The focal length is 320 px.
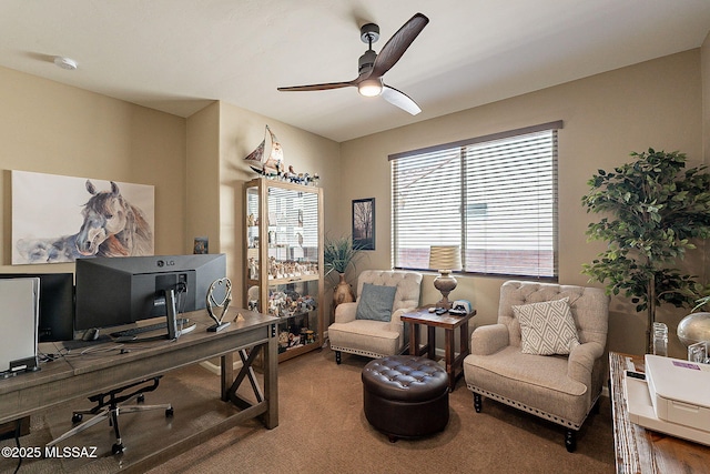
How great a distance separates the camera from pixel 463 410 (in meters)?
2.61

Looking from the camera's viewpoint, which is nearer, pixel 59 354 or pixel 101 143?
pixel 59 354

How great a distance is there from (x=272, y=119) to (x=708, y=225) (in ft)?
13.5

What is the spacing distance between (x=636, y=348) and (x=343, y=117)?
12.1 ft

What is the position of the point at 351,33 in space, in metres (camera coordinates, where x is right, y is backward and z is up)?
(-0.03, -2.31, 1.47)

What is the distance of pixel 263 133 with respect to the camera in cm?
385

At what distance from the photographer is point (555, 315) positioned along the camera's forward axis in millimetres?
2623

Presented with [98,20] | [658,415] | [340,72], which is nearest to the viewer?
[658,415]

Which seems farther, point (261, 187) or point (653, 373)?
point (261, 187)

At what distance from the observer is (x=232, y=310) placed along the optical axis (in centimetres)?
270

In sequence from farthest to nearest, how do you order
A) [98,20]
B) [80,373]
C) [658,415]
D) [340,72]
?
[340,72], [98,20], [80,373], [658,415]

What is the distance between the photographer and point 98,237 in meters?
3.21

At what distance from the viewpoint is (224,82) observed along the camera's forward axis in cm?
303

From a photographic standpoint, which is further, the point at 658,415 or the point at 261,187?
the point at 261,187

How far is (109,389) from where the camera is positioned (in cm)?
161

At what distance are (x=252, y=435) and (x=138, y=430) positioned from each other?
841mm

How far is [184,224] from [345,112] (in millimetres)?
2376

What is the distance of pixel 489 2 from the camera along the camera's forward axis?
2.01m

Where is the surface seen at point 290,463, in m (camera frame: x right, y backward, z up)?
(-0.41, -2.01, -1.43)

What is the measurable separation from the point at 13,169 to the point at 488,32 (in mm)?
4049

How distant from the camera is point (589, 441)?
7.18ft

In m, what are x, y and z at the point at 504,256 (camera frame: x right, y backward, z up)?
(1.60, -3.42, -0.21)

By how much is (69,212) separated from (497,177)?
4301mm
